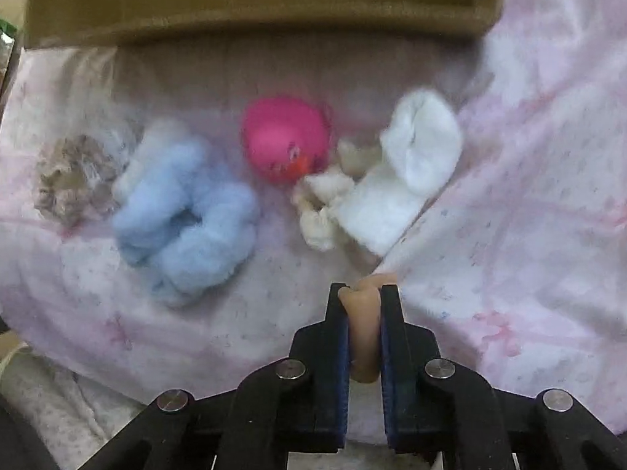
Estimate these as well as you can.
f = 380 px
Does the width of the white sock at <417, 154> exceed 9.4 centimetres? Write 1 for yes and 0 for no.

0

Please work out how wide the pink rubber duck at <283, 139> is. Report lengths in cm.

~5.1 centimetres

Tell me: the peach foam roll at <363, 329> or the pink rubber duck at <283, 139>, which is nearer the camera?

the peach foam roll

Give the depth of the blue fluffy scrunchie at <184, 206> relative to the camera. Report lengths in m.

~0.204 metres

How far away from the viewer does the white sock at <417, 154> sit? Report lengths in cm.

~18.8 centimetres

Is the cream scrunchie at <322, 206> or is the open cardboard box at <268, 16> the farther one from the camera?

the cream scrunchie

